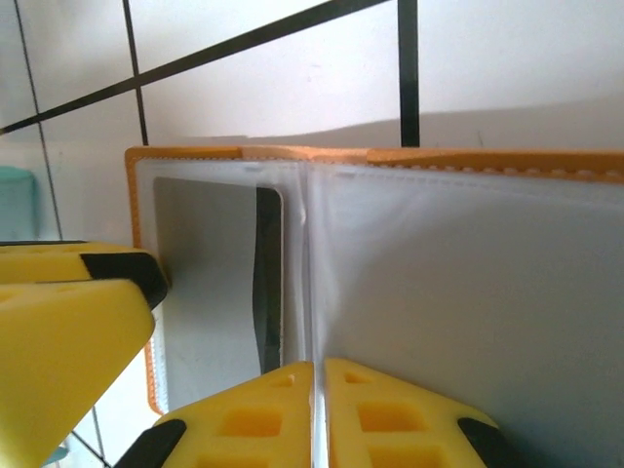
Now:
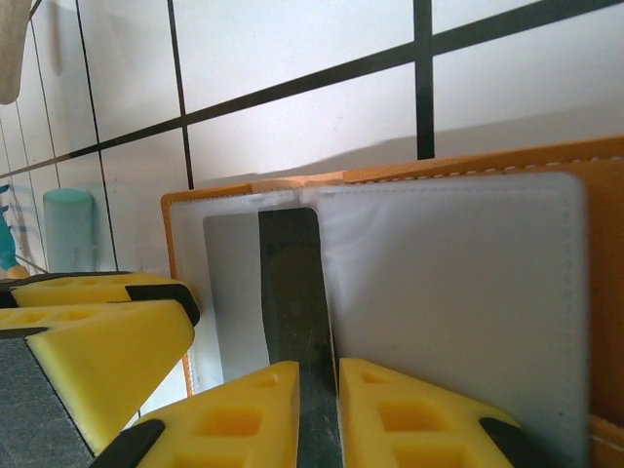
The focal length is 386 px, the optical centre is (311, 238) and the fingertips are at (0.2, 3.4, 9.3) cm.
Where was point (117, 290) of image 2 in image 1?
[72, 258]
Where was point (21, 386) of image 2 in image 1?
out of view
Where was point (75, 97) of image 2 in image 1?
[8, 59]
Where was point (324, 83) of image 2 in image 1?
[295, 29]
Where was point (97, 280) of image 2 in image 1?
[47, 248]
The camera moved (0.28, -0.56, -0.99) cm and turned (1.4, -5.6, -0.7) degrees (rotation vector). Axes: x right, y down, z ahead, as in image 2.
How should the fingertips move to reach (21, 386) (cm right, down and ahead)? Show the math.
In image 1: out of view, so can't triangulate
Estimated depth: about 9.2 cm
Right of the camera = (x - centre x) * depth / focal length = (21 - 311) * 9.2 / 386 = -6.9 cm
Down from the camera = (y - centre y) * depth / focal length = (386 - 238) * 9.2 / 386 = 3.5 cm
Offset = (right, down, depth) - fingertips = (-6.9, 3.5, 9.2) - (0.2, 3.4, 9.3) = (-7.1, 0.1, -0.1) cm
Between the fingers? no
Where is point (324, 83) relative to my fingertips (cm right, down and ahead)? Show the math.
In image 1: (295, 29)
Lens distortion: small
Corrected for the turn = (295, 29) rotated by (-1.4, 5.6, 0.7) degrees = (335, 41)
Disparity in y = 41 - 83 = -42 px
Pixels from centre = 41 - 238 = -197 px
Depth = (focal length * move down - pixels from centre * move ahead) / disparity = (386 * (-0.56) - (-197) * (-0.99)) / (-42) = (-216.16 - 195.03) / (-42) = -411.19 / (-42) = 9.8 cm
Right of the camera = (x - centre x) * depth / focal length = (324 - 311) * 9.8 / 386 = 0.3 cm
Down from the camera = (y - centre y) * depth / focal length = (83 - 238) * 9.8 / 386 = -3.9 cm
Offset = (right, down, depth) - fingertips = (0.3, -3.9, 9.8) - (0.2, 3.4, 9.3) = (0.1, -7.3, 0.5) cm
Between the fingers? no
